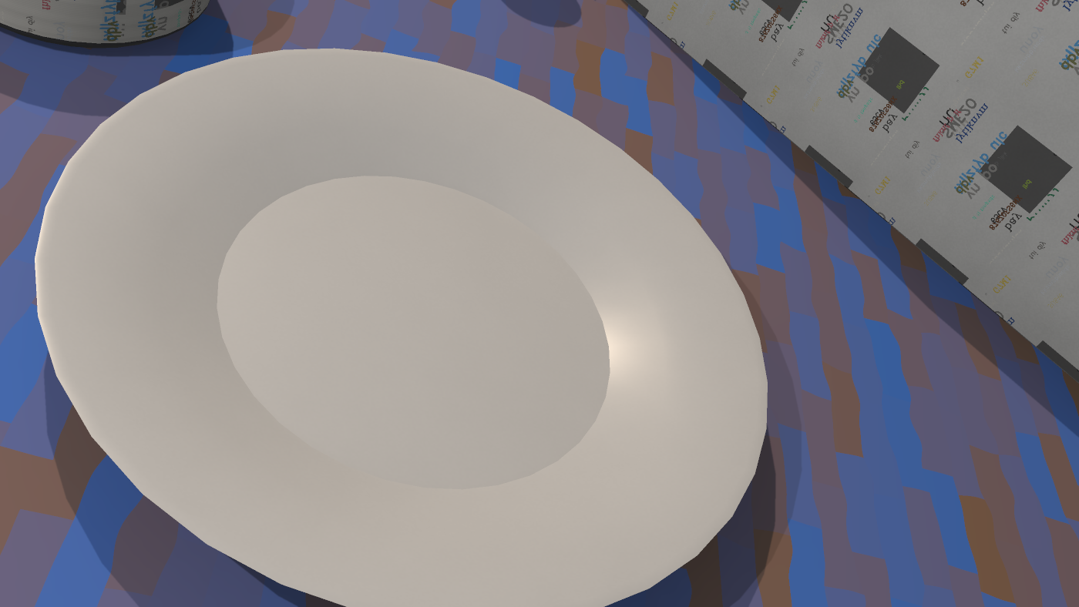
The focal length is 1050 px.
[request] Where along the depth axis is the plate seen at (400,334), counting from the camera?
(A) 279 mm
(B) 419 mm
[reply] (A) 279 mm
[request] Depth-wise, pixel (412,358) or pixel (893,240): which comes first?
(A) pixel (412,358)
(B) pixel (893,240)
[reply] (A) pixel (412,358)
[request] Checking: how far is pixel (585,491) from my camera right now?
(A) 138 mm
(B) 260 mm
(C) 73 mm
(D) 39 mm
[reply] (B) 260 mm
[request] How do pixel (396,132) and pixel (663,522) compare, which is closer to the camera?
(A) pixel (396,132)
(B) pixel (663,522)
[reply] (B) pixel (663,522)
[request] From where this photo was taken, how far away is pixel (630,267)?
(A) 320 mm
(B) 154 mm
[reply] (A) 320 mm
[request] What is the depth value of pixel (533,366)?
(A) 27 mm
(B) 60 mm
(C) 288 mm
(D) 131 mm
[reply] (C) 288 mm
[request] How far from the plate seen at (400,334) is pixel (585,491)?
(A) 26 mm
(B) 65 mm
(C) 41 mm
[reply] (B) 65 mm
